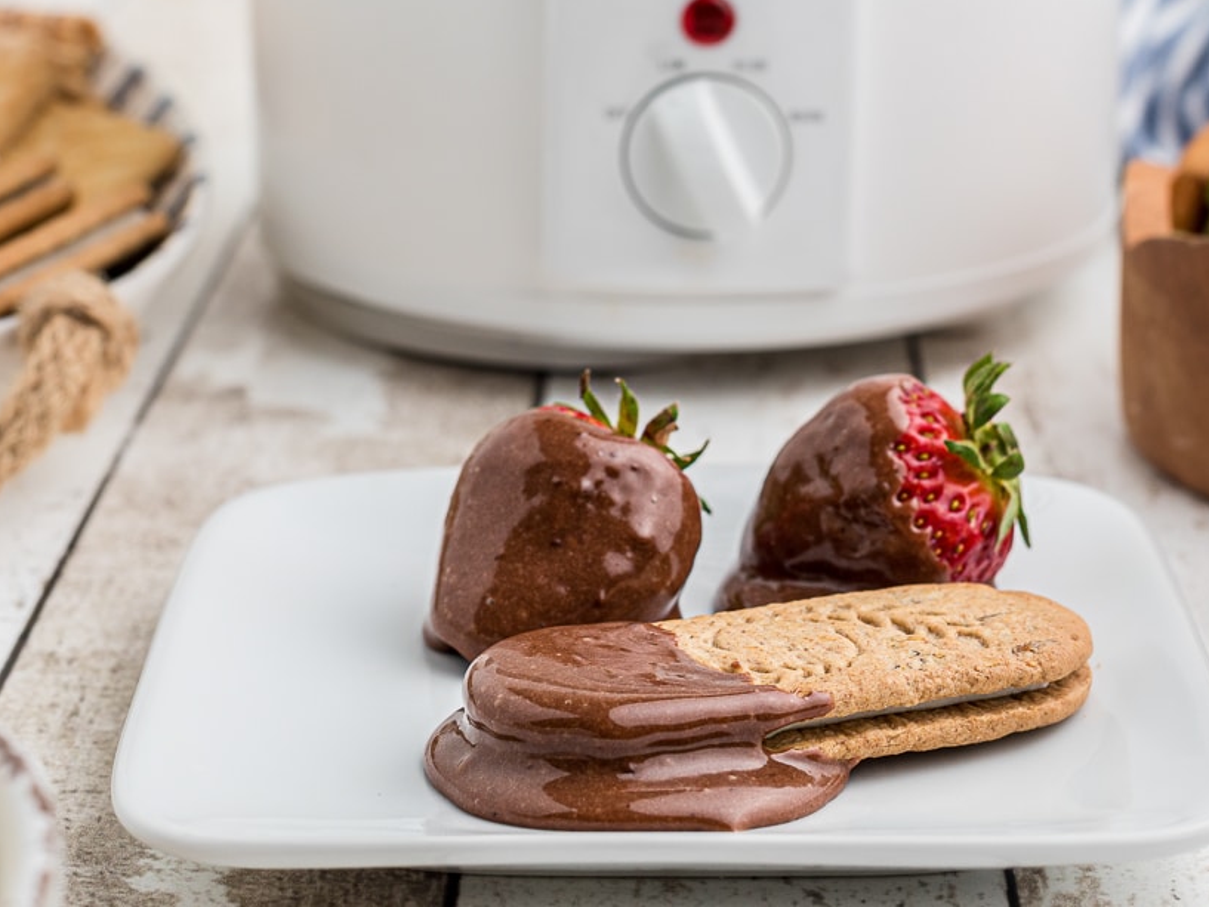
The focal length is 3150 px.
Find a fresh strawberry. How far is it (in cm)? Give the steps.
Pixel: (887, 491)
Edge pixels: (722, 585), (1014, 435)
Size in the image = sqrt((1014 - 722)**2 + (585 - 435)**2) = 328 px
Physical size ~ 5.0 cm
Depth = focal length * physical size / size in the image = 3150 * 5.0 / 328 = 48.0 cm
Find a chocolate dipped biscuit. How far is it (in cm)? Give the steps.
Pixel: (749, 705)
Edge pixels: (425, 764), (1085, 647)
Size in the image = sqrt((1085 - 425)**2 + (764 - 647)**2) = 670 px
Physical size ~ 9.3 cm
Depth = focal length * physical size / size in the image = 3150 * 9.3 / 670 = 43.7 cm
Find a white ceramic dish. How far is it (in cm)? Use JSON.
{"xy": [361, 703], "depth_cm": 47.1}
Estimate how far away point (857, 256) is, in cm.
61.1
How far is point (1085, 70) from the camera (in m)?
0.635
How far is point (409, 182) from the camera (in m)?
0.614
